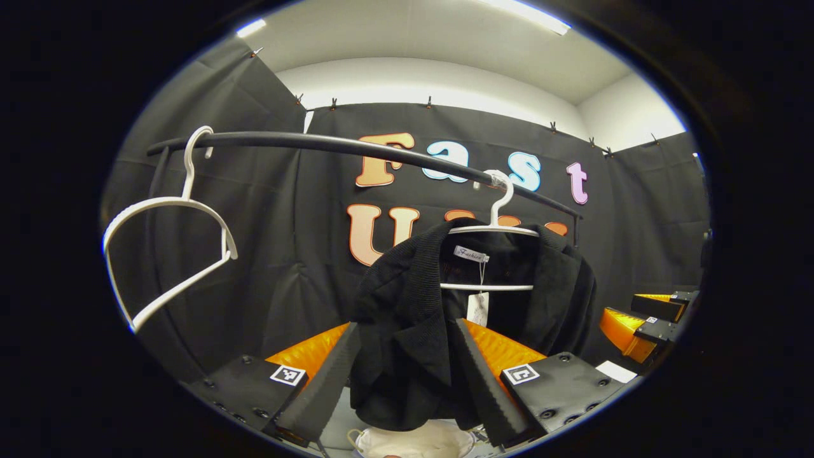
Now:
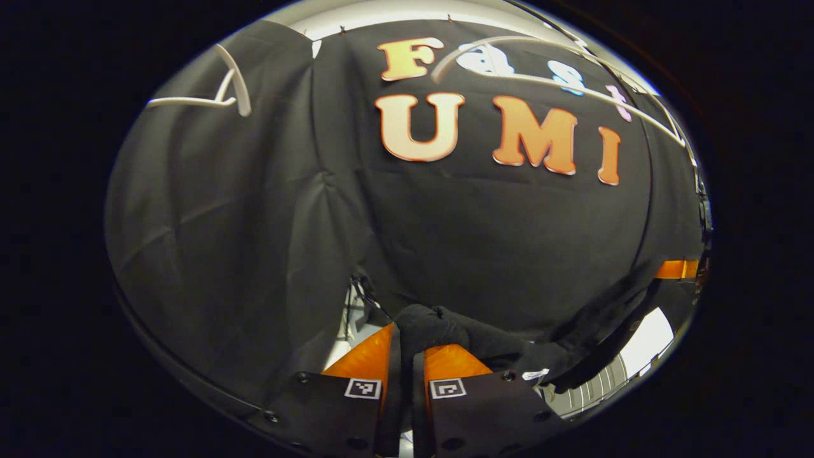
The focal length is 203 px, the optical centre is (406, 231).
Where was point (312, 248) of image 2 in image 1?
[285, 322]
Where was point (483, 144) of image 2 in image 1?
hidden
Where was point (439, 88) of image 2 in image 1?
[401, 199]
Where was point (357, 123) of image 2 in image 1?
[330, 220]
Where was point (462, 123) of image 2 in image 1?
[415, 236]
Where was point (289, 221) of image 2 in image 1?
[268, 300]
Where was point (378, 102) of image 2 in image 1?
[349, 208]
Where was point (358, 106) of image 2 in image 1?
[333, 205]
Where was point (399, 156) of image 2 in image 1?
[362, 261]
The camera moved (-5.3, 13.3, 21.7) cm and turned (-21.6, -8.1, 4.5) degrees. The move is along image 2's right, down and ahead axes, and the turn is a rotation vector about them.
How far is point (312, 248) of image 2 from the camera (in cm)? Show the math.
In image 1: (285, 322)
Lens distortion: too large to triangulate
Depth ≈ 77.3 cm
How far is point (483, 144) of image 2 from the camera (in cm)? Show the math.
In image 1: hidden, so can't triangulate
Depth ≈ 65.5 cm
